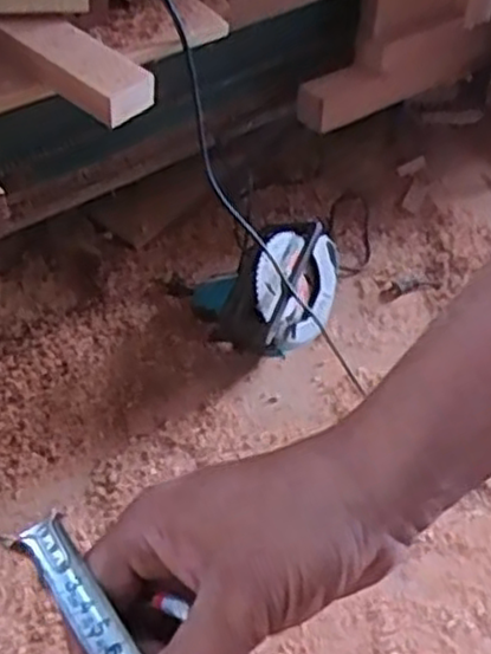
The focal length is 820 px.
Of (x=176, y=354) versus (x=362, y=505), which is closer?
(x=362, y=505)

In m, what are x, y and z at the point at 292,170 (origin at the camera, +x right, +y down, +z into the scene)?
(0.112, -0.372, 1.975)

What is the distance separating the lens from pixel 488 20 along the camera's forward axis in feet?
5.853

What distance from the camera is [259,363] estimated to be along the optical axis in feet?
4.849

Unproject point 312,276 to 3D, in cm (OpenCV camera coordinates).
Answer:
(11.5, -8.8, 143.2)

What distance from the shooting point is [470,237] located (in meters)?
1.772

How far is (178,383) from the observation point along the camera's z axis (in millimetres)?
1425

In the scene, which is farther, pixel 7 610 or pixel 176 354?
pixel 176 354

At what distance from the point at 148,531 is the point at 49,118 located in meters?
1.056

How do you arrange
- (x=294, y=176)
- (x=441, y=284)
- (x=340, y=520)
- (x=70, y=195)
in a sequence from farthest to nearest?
(x=294, y=176)
(x=441, y=284)
(x=70, y=195)
(x=340, y=520)

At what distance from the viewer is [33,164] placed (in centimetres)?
135.6

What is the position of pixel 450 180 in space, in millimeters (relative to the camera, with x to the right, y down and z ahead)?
(464, -334, 1910)

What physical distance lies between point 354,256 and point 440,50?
17.78 inches

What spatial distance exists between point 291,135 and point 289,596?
1.698m

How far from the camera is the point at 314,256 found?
1.439m

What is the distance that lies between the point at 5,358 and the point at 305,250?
54.3 centimetres

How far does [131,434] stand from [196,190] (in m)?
0.575

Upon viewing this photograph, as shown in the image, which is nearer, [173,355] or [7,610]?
[7,610]

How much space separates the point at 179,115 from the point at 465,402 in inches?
55.76

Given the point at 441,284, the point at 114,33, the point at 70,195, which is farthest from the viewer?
the point at 441,284

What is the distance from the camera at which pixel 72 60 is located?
995mm

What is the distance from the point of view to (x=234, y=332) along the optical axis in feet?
4.575

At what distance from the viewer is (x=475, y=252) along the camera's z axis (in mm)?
1739
